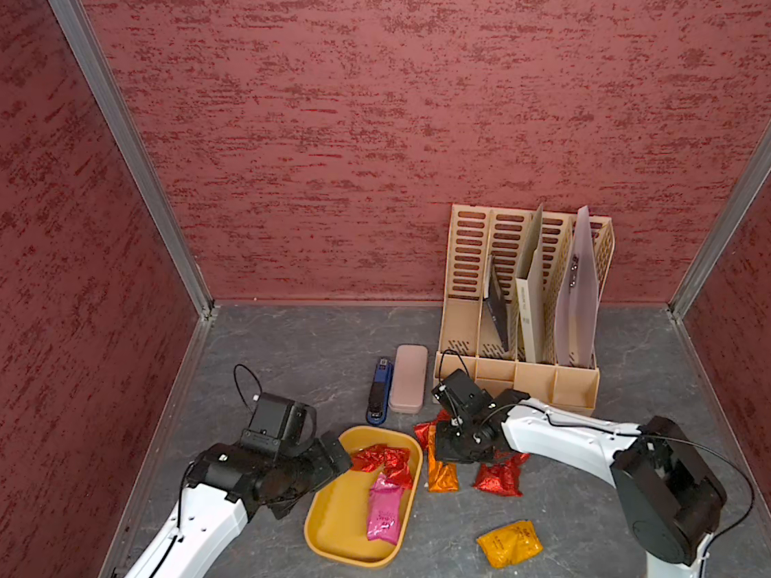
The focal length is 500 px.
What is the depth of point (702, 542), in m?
0.546
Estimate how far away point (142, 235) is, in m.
1.005
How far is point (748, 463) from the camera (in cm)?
102.4
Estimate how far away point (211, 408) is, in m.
1.050
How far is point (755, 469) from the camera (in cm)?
100.2
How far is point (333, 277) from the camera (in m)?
1.213
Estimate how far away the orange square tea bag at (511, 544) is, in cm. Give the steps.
Actual size ~ 9.5 cm
Edge pixels: (485, 554), (537, 535)
Size in pixels = sqrt((537 - 485)**2 + (554 - 535)**2) = 55 px
Depth = focal length * actual size / size in pixels = 500 * 9.5 / 55 = 86.4 cm
